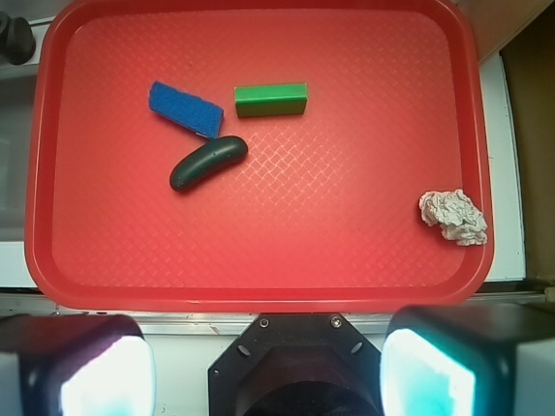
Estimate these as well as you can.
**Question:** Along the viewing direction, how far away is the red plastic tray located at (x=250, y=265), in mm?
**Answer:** 276mm

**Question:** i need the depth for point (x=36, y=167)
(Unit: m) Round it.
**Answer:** 0.26m

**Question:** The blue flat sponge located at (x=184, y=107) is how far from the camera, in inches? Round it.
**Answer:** 10in

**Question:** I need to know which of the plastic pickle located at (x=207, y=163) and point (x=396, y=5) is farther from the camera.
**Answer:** Point (x=396, y=5)

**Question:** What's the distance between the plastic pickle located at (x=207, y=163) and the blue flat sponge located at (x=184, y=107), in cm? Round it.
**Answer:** 5cm

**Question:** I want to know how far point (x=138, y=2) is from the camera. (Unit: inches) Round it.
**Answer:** 11in

